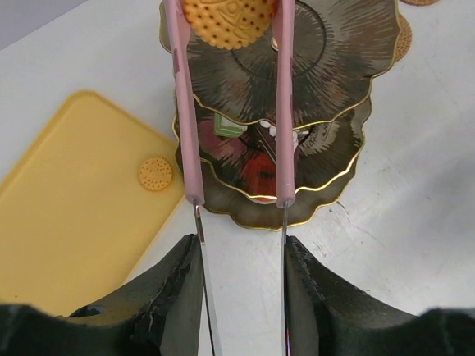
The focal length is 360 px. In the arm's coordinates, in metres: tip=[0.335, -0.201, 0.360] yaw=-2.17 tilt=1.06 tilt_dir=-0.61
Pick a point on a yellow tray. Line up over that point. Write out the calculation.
Yellow tray: pixel (52, 214)
Where the gripper would land: (241, 261)
Error right in the image ≈ -0.263 m
Error up in the image ≈ 0.062 m
Image right, in the arm's axes = (cos(yaw), sin(yaw)) = (cos(-2.17), sin(-2.17)) = (-0.564, -0.826)
Image up, in the arm's axes = (-sin(yaw), cos(yaw)) = (0.826, -0.564)
Move = error right × image right + error up × image up = -0.263 × (-0.564, -0.826) + 0.062 × (0.826, -0.564) = (0.200, 0.182) m
New position = tip + move = (0.335, -0.201) + (0.200, 0.182) = (0.535, -0.019) m
Distance to move = √(0.200² + 0.182²) = 0.270 m
Lined up before the move (within 0.02 m)? 0.270 ≥ 0.02, so no
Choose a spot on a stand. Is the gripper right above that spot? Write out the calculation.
Stand: pixel (340, 50)
Where the gripper would land: (241, 261)
Error right in the image ≈ 0.068 m
Error up in the image ≈ 0.146 m
Image right, in the arm's axes = (cos(yaw), sin(yaw)) = (cos(-2.17), sin(-2.17)) = (-0.564, -0.826)
Image up, in the arm's axes = (-sin(yaw), cos(yaw)) = (0.826, -0.564)
Move = error right × image right + error up × image up = 0.068 × (-0.564, -0.826) + 0.146 × (0.826, -0.564) = (0.082, -0.139) m
New position = tip + move = (0.335, -0.201) + (0.082, -0.139) = (0.417, -0.340) m
Distance to move = √(0.082² + (-0.139)²) = 0.161 m
Lined up (within 0.02 m)? 0.161 ≥ 0.02, so no
